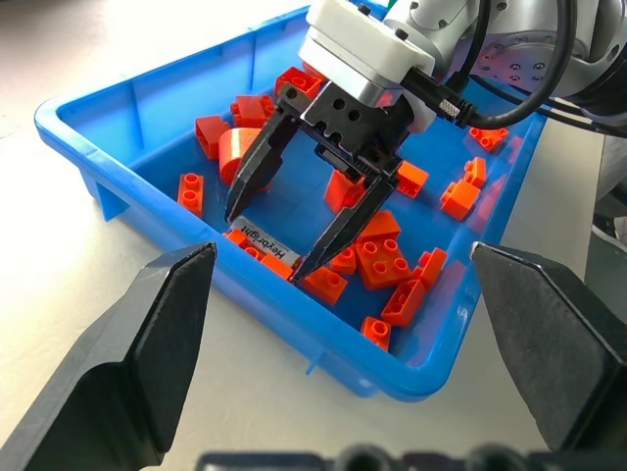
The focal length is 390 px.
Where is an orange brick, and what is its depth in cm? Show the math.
Position in the image: (460, 196)
Edges: (446, 190), (472, 207)
Apparent size = sqrt((472 - 446)^2 + (207 - 190)^2) = 31 px
Physical size: about 2.2 cm
Depth = focal length * physical size / apparent size = 390 * 2.2 / 31 = 27.7 cm
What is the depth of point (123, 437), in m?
0.065
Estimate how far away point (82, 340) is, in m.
0.064
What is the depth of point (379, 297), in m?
0.229
